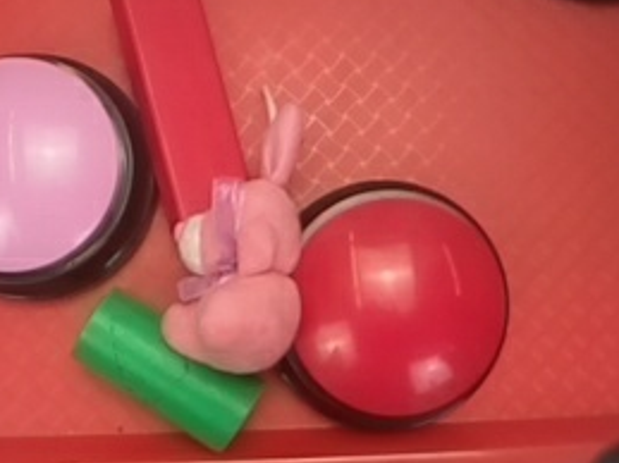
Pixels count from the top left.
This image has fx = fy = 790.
### Does the pink plush bunny at 233,289 appear closer to the camera than point 593,390 in this picture? Reply YES or NO.
YES.

### What's the 3D distance point 115,220 to the pink button at 17,165? Use a full sentence.
In the real scene, point 115,220 and the pink button at 17,165 are separated by 4 cm, point to point.

### Give me the range from the camera to the red button at 395,304. Use a full sentence.
The red button at 395,304 is at a depth of 25 cm.

### How far off is the pink plush bunny at 233,289 from the red button at 395,304? Use a full sentence.
The Euclidean distance from the red button at 395,304 to the pink plush bunny at 233,289 measures 6 cm.

### Let me know the depth of the green cylinder at 168,371. Use a full sentence.
The green cylinder at 168,371 appears at a camera distance of 25 cm.

### At what distance from the camera does the pink button at 17,165 appear? Use a full sentence.
The estimated depth of the pink button at 17,165 from the camera is 25 cm.

### In this picture, how far from the camera is point 474,180? Use a full sentence.
Relative to the camera, point 474,180 sits at a depth of 30 cm.

### I want to know how far point 302,258 is from the camera. Use a full sentence.
The estimated depth of point 302,258 from the camera is 26 cm.

